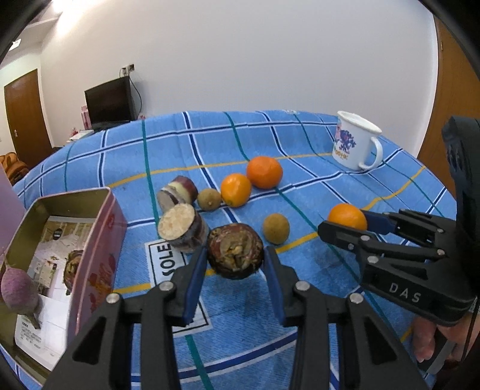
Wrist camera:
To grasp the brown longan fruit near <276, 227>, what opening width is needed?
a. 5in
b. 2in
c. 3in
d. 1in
d
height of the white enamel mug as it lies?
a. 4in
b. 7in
a
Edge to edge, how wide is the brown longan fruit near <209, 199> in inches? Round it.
1in.
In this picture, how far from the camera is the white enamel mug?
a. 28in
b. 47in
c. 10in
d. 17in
c
